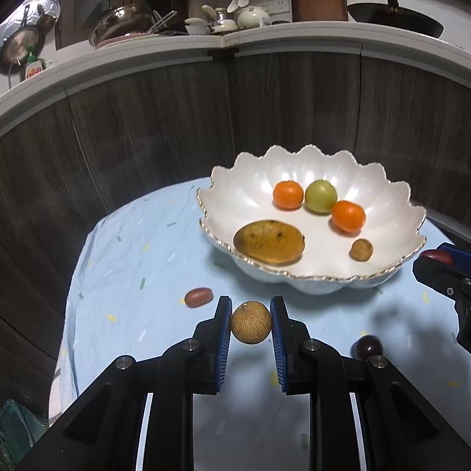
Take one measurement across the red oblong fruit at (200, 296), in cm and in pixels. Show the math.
True size ≈ 3.1 cm
Opposite edges: (184, 302), (212, 292)
Size in pixels = √((212 - 184)² + (302 - 292)²) = 30 px
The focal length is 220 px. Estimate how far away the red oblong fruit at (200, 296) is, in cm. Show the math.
Distance from the camera = focal length · true size / size in pixels = 220 · 3.1 / 30 = 22.7 cm
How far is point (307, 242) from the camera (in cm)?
27.2
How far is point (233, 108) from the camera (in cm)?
57.8
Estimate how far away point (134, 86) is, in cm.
34.1
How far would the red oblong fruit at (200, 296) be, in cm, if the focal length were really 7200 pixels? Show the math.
Distance from the camera = focal length · true size / size in pixels = 7200 · 3.1 / 30 = 744.0 cm
